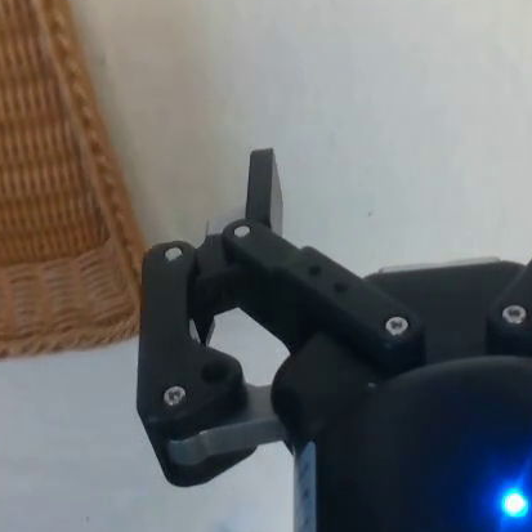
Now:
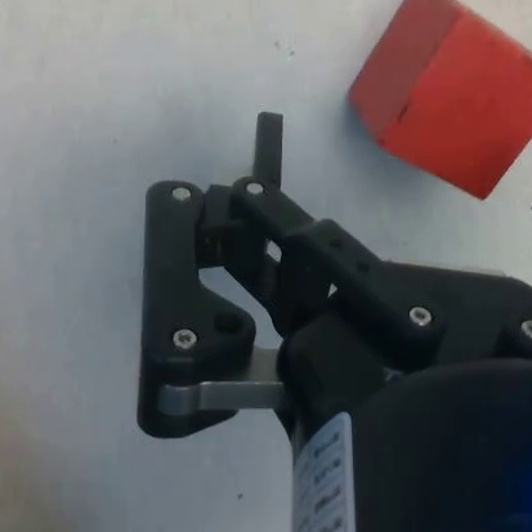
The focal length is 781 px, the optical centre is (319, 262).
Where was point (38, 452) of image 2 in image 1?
[226, 148]
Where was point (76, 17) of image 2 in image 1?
out of view
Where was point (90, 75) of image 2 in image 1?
out of view
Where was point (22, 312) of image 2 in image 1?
[243, 19]
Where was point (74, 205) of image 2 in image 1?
out of view
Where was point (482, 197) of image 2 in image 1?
out of view
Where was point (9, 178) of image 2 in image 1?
out of view
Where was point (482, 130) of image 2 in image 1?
out of view
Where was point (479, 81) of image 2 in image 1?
out of view
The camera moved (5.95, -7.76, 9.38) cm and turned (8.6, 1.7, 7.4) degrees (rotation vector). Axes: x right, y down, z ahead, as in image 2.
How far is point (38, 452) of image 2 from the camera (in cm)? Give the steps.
Same point in image 1: (226, 148)
Lens distortion: small
Without the rotation = (226, 148) rotated by (-8.6, -1.7, -7.4) degrees = (197, 280)
Parallax in y = 280 - 452 = -172 px
Pixels from centre = 280 - 262 = 18 px
Depth = (focal length × move down - pixels from centre × move ahead) / parallax = (781 × (-7.76) - 18 × 9.38) / (-172) = (-6060.56 - 168.84) / (-172) = -6229.4 / (-172) = 36.2 cm
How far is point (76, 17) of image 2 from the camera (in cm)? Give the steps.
Same point in image 1: out of view, so can't triangulate
Estimated depth ≈ 27.0 cm
